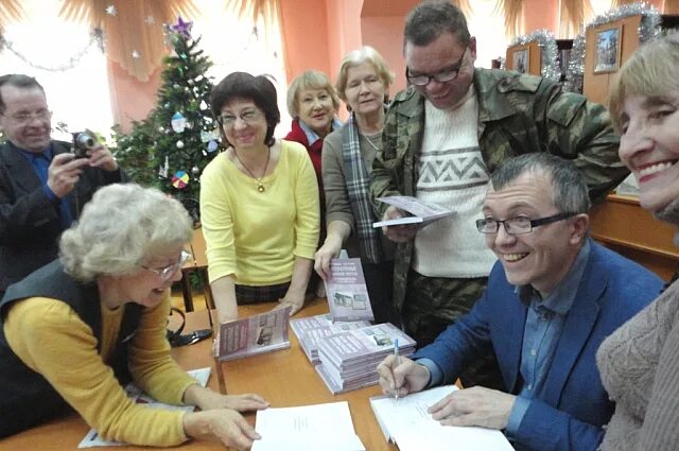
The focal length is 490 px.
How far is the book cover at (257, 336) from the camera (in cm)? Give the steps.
Edges: (215, 342), (288, 326)
True size ≈ 23.6 cm
Size in pixels = √((288 − 215)² + (342 − 326)²) = 75 px
Depth = focal length × true size ÷ size in pixels = 490 × 23.6 ÷ 75 = 154.2 cm
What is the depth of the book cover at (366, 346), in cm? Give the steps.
Edges: (325, 355), (410, 337)
True size ≈ 25.2 cm
Size in pixels = √((410 − 325)² + (355 − 337)²) = 87 px
Depth = focal length × true size ÷ size in pixels = 490 × 25.2 ÷ 87 = 141.9 cm
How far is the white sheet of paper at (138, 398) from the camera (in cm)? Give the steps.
Edges: (78, 444), (209, 378)
True size ≈ 42.5 cm
Size in pixels = √((209 − 78)² + (444 − 378)²) = 147 px
Depth = focal length × true size ÷ size in pixels = 490 × 42.5 ÷ 147 = 141.7 cm
